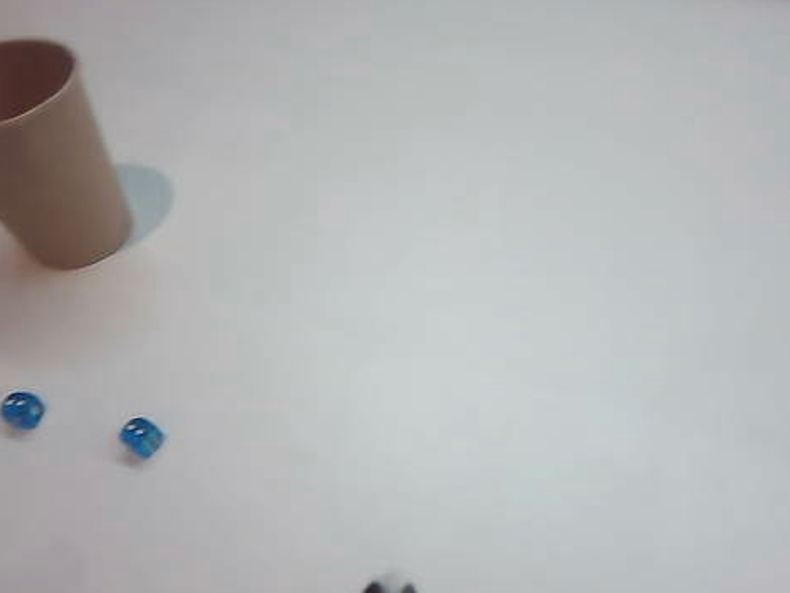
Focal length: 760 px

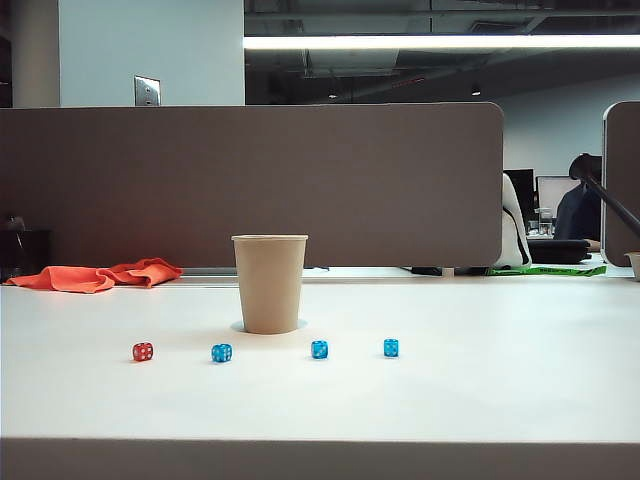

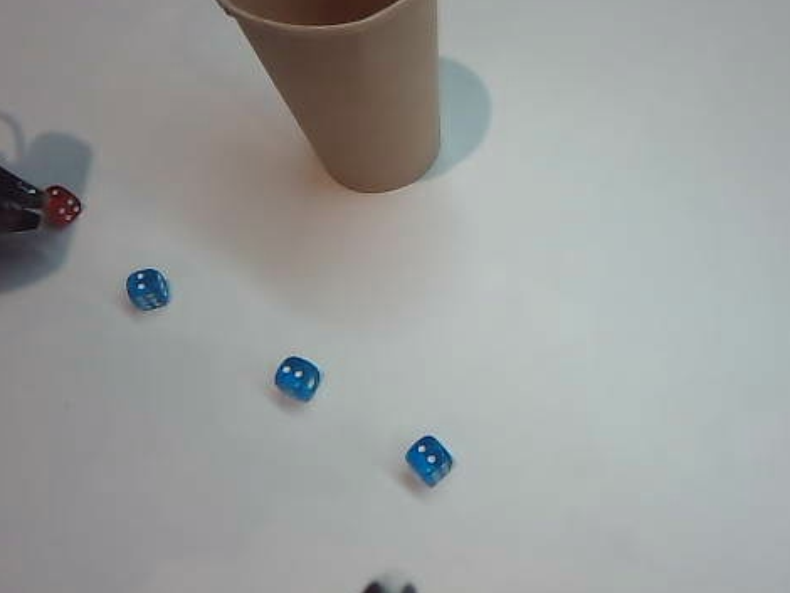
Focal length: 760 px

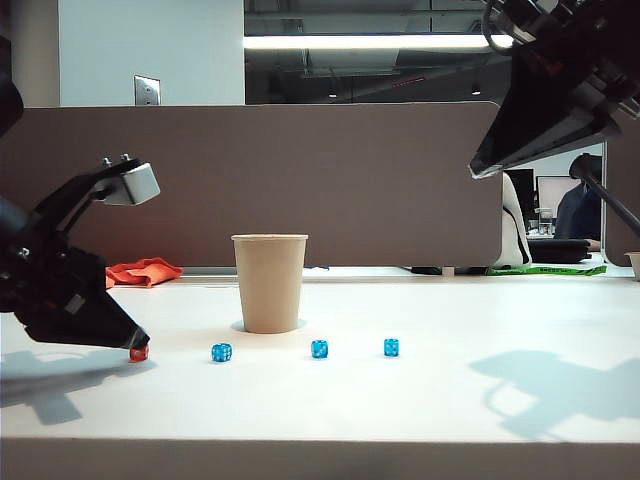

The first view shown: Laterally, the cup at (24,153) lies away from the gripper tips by 18.2 centimetres to the left.
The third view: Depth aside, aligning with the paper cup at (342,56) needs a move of 3.3 centimetres to the left and 1.8 centimetres up.
